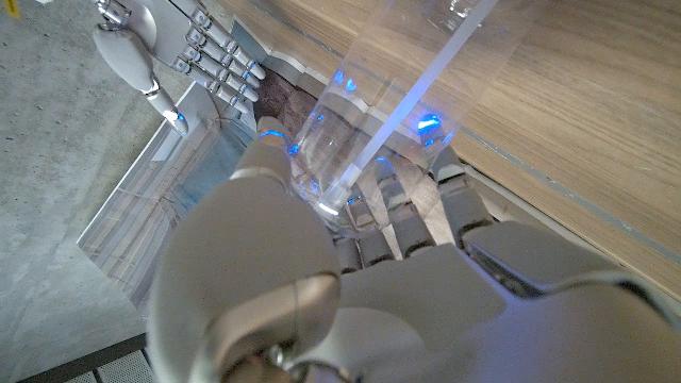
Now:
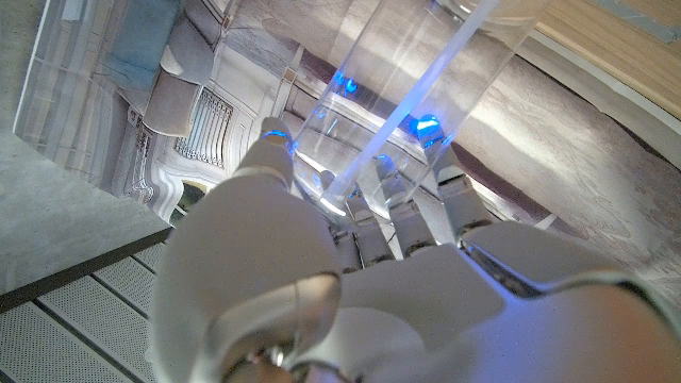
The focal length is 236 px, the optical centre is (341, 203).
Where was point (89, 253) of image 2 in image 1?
[103, 343]
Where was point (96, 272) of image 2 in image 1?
[100, 368]
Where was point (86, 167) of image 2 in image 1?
[126, 277]
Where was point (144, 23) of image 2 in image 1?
[215, 169]
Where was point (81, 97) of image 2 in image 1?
[144, 216]
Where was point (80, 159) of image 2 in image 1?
[123, 268]
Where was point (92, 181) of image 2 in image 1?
[126, 290]
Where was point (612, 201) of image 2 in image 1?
out of view
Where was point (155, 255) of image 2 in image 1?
hidden
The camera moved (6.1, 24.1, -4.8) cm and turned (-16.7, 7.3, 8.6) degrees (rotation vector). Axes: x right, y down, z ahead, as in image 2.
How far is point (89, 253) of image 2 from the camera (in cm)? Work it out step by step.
In image 1: (103, 343)
Lens distortion: small, but non-square pixels can throw off triangulation
Depth by eye ≈ 124.8 cm
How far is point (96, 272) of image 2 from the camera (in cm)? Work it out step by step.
In image 1: (100, 368)
Lens distortion: small, but non-square pixels can throw off triangulation
Depth by eye ≈ 122.8 cm
